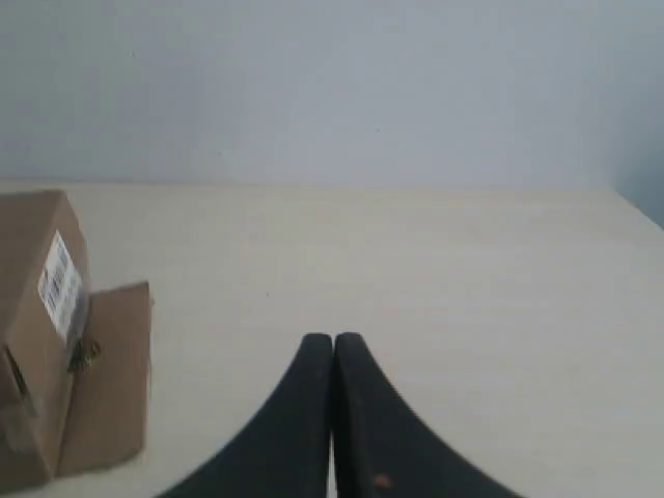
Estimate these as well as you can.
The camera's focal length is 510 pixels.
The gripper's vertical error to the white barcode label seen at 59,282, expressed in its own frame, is 3.2 inches down.
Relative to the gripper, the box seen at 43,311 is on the left.
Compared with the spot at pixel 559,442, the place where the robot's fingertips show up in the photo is higher.
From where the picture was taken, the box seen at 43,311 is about 12.3 inches away.
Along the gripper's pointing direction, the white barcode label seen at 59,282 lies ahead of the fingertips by 8.5 inches.
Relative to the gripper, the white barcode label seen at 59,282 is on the left.
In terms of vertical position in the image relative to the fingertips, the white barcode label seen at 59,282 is further up.
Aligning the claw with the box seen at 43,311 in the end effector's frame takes 6.8 inches left and 3.2 inches down.
